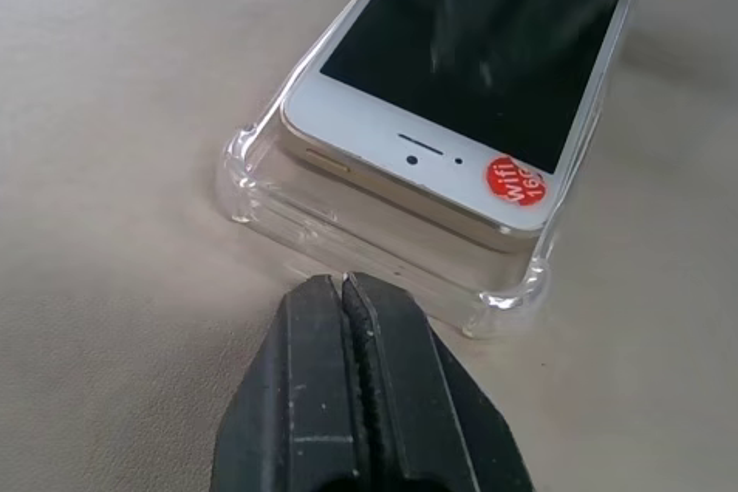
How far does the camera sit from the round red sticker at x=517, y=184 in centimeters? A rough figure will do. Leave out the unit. 11
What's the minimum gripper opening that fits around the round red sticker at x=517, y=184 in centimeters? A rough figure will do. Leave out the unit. 1
